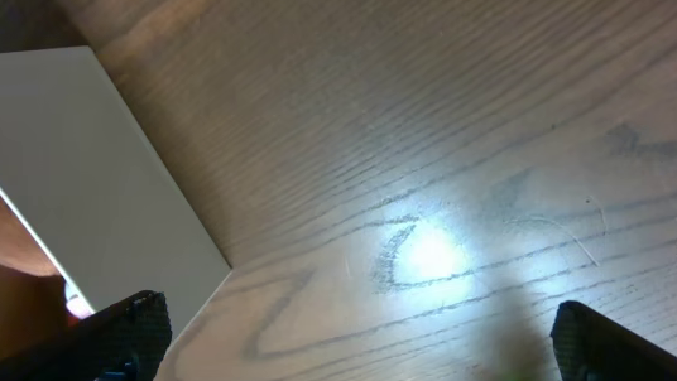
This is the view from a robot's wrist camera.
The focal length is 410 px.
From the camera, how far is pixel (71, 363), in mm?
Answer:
About 69 millimeters
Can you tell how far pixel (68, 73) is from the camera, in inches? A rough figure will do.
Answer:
About 10 inches
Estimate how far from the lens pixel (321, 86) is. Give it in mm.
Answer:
About 248 millimeters
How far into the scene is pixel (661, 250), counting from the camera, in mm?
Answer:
About 237 millimeters
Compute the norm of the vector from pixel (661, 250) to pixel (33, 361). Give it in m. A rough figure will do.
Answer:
About 0.30 meters
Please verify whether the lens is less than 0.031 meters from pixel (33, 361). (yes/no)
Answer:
No
